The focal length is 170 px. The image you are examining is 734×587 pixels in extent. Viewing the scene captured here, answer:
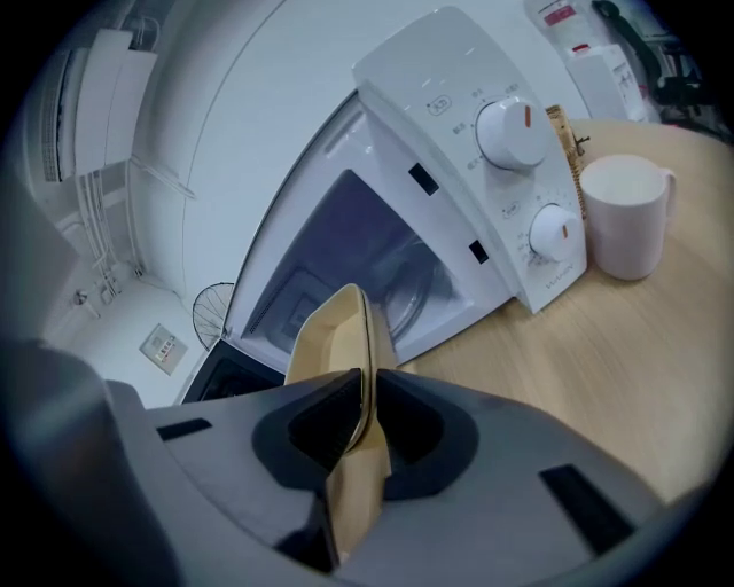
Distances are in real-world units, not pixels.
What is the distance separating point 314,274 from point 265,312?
218 millimetres

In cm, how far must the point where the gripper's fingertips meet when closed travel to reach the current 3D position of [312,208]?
13.0

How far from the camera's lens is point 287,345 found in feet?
1.061

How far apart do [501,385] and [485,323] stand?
0.085m

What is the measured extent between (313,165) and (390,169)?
0.059 m

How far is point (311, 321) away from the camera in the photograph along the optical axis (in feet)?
0.730

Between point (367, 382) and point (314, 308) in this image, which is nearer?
point (367, 382)

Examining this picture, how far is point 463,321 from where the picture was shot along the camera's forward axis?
8.18 inches

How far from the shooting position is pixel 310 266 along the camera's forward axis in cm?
49.1

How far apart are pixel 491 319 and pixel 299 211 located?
0.846 feet

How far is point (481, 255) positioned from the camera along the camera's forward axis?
152 millimetres

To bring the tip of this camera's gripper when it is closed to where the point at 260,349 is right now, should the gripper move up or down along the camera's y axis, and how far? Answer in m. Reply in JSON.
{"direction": "down", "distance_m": 0.048}

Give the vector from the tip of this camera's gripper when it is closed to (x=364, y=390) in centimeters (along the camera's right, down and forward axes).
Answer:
(0.4, 1.3, -0.2)

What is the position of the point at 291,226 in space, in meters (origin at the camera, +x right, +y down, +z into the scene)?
(-0.068, -0.056, 0.141)

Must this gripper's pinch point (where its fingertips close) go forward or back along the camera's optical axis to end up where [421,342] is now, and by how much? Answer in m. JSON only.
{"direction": "forward", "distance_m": 0.130}

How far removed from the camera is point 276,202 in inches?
5.05

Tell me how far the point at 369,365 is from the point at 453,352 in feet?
0.549

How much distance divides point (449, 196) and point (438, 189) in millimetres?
10

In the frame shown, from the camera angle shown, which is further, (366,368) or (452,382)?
(452,382)

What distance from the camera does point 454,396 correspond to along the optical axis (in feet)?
0.226

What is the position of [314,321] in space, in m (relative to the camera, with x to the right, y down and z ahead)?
(-0.072, 0.042, 0.224)

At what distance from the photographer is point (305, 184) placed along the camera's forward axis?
0.396 feet

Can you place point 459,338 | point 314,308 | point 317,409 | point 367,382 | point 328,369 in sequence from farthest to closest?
point 314,308, point 459,338, point 328,369, point 367,382, point 317,409

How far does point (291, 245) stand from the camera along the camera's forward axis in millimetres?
152

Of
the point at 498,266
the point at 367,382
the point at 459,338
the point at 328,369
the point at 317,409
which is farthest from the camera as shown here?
the point at 459,338

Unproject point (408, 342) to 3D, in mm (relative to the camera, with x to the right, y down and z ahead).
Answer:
(59, 76, 242)

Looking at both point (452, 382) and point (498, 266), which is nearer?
point (498, 266)
